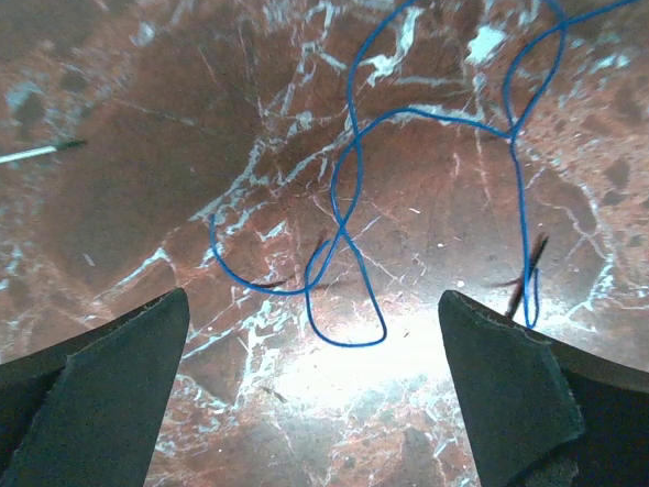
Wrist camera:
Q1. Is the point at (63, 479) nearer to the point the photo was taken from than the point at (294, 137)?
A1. Yep

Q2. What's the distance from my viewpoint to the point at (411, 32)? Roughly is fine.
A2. 21 centimeters

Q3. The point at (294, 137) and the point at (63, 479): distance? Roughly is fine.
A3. 17 centimeters

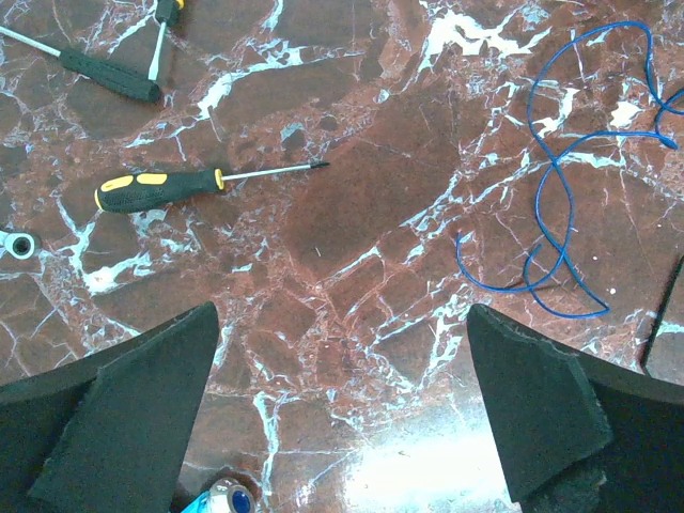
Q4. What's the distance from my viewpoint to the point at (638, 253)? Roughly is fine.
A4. 28 centimeters

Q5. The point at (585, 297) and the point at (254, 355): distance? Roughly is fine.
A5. 23 centimeters

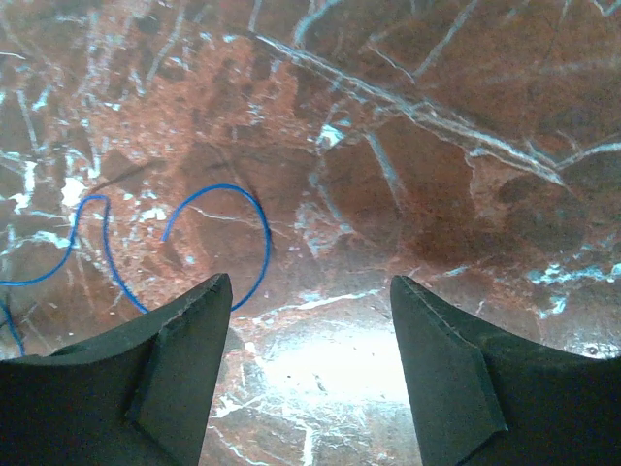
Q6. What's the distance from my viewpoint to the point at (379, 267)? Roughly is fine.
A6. 17 centimeters

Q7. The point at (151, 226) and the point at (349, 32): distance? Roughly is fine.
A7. 15 centimeters

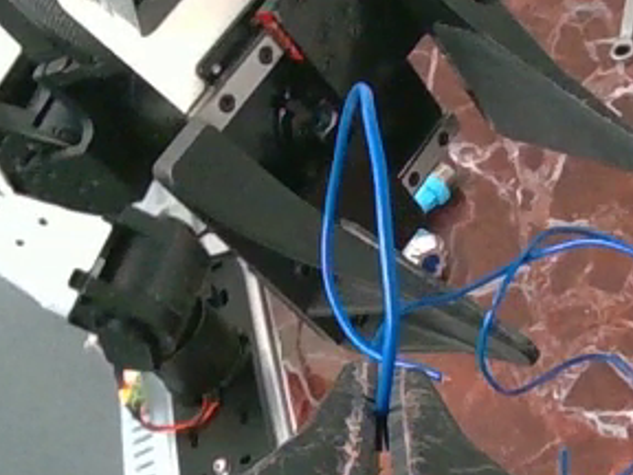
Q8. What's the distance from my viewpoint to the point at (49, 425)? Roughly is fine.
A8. 69 centimeters

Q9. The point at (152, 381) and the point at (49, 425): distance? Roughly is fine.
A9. 11 centimeters

